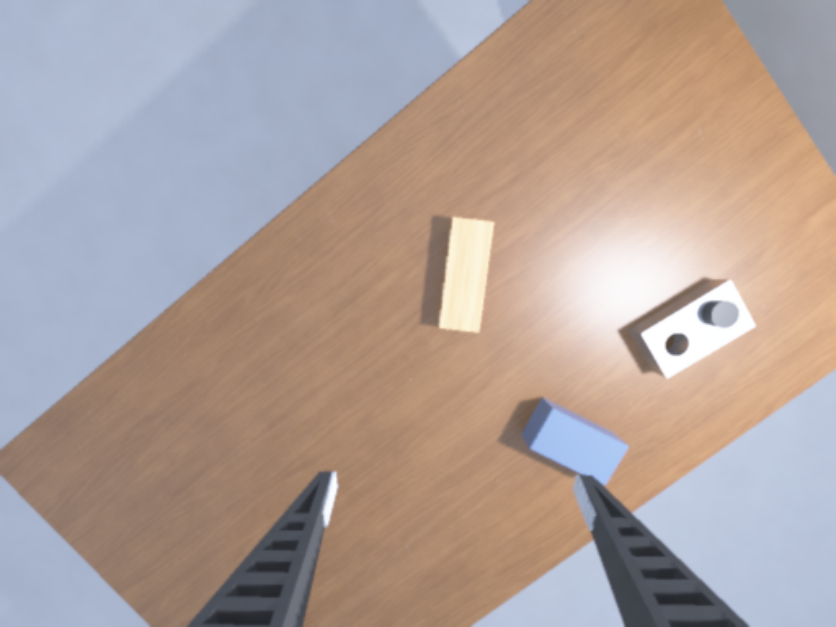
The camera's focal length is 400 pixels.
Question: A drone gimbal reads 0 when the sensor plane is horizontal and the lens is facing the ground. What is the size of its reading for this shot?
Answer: 7 deg

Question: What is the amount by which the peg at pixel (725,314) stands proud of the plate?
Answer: 1.5 centimetres

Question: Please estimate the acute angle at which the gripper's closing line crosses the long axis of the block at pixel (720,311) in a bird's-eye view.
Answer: 33 deg

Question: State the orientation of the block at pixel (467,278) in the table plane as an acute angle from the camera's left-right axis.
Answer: 84 deg

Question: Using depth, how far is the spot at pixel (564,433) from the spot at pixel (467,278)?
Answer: 19.3 centimetres

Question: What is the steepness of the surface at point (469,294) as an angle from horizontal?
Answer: 0 deg

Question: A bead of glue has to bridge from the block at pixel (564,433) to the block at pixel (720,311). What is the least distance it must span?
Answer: 8.2 centimetres

